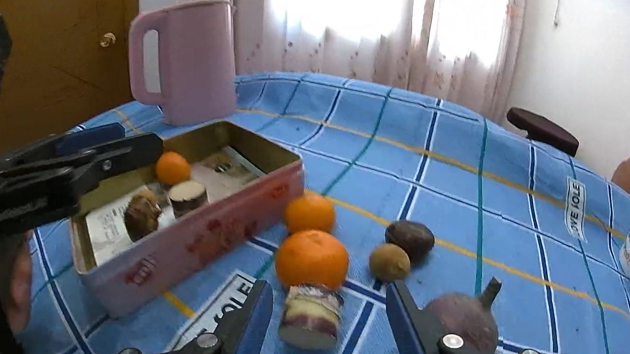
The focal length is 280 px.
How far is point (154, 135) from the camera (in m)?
0.13
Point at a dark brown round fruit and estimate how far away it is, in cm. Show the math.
Position in the image: (413, 237)
Opposite edges: (393, 222), (428, 252)
Apparent size = sqrt((428 - 393)^2 + (252 - 222)^2) = 46 px
Physical size ≈ 3.6 cm
Distance = focal length * physical size / apparent size = 280 * 3.6 / 46 = 21.9 cm
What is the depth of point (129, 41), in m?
0.28
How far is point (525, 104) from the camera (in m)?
1.82
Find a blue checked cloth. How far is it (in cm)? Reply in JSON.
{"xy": [388, 153], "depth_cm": 34.8}
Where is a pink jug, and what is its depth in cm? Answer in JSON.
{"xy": [194, 31], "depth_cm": 32.6}
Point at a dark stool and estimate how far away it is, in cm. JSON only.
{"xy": [541, 131], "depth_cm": 141.0}
